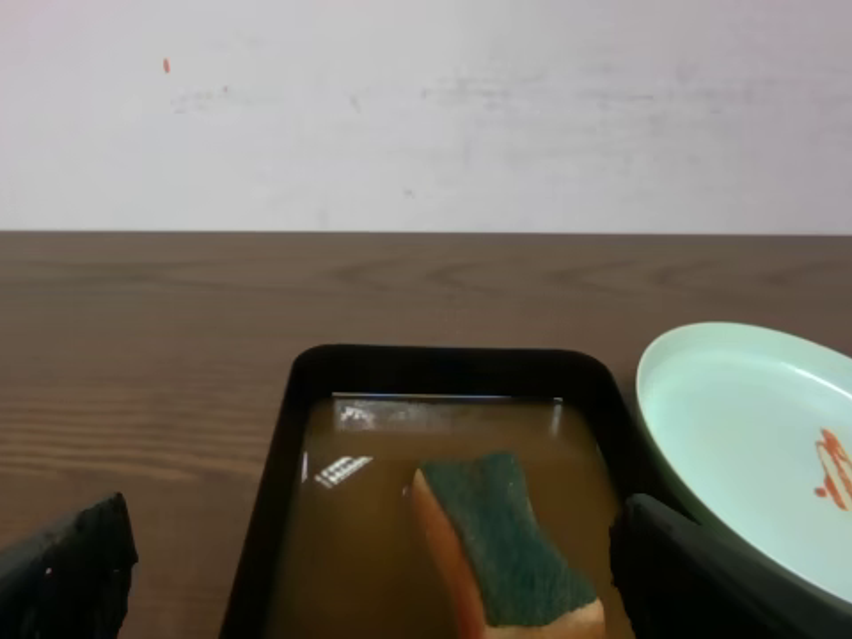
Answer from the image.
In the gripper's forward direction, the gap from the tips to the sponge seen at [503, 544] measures 101 mm.
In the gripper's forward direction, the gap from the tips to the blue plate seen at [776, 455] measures 173 mm.
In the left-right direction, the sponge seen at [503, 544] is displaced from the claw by 53 mm right.
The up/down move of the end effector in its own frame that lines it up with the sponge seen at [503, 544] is 114 mm down.
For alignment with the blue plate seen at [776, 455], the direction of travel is right.
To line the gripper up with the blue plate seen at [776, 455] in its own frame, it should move 216 mm right and 127 mm down.
